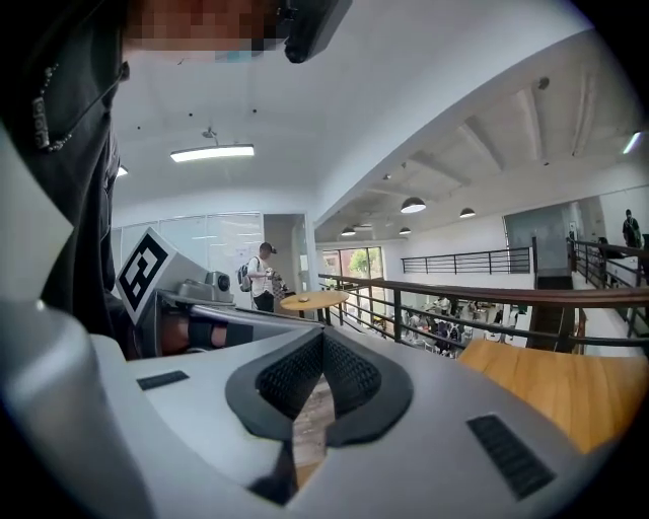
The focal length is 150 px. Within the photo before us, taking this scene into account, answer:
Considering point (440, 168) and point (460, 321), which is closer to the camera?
point (460, 321)

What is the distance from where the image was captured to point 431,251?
5.806 metres

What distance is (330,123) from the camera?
206.2 centimetres

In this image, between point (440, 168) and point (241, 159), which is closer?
point (241, 159)

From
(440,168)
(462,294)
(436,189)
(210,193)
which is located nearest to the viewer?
(462,294)

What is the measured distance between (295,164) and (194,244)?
8.657 feet

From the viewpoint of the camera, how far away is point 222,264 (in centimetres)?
258.4

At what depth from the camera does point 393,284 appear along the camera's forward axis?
1.378 m

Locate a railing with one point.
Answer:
(507, 295)

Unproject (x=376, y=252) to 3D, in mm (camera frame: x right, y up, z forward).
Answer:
(2491, 141, 7285)

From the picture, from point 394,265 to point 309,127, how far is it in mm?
6622

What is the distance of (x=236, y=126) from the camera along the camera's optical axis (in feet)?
6.135

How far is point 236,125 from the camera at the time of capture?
72.99 inches

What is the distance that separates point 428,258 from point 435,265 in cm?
42.0

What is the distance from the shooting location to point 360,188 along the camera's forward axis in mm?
1704

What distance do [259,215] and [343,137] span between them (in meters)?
2.065

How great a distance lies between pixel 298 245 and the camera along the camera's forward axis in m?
3.340

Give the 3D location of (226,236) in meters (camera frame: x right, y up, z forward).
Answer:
(-1.904, 0.368, 2.649)
